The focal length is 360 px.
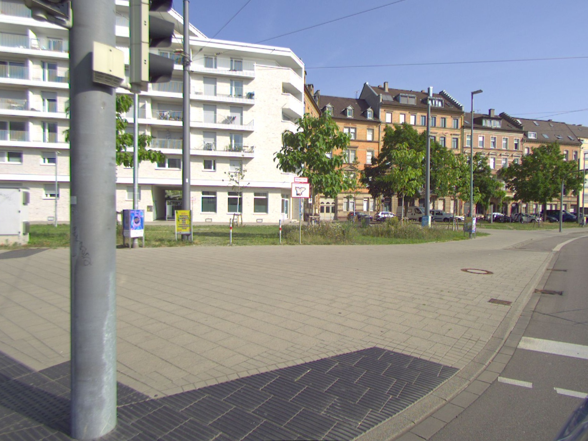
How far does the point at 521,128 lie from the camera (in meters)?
65.2

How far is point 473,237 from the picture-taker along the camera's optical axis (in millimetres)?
20458

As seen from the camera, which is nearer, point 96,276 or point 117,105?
point 117,105

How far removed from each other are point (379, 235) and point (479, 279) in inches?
485

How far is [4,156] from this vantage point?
34829 millimetres

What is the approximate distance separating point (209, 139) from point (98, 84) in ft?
124

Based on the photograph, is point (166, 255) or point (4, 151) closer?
point (166, 255)

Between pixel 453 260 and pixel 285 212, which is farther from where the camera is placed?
pixel 285 212

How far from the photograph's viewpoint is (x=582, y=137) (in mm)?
69209

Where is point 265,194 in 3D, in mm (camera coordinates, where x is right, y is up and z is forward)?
(-3605, 3165, 46571)

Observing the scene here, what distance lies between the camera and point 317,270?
841 centimetres

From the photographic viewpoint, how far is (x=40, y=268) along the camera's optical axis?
27.0 feet

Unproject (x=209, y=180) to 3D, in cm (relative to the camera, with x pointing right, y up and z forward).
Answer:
(-887, 399, 3845)

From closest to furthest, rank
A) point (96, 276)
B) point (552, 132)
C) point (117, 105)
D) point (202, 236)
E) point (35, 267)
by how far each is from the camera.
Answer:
1. point (117, 105)
2. point (96, 276)
3. point (35, 267)
4. point (202, 236)
5. point (552, 132)

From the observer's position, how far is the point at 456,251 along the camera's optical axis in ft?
44.0

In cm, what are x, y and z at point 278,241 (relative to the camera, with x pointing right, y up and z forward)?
(-61, -77, 1434)

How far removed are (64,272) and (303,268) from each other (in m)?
5.15

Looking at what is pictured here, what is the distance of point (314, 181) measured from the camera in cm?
1574

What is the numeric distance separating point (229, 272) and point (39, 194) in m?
36.3

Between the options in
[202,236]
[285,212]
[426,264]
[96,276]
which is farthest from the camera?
[285,212]

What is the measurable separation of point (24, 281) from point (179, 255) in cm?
406

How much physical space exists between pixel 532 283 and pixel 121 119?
8.44m

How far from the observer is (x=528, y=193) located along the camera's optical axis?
46.6 meters
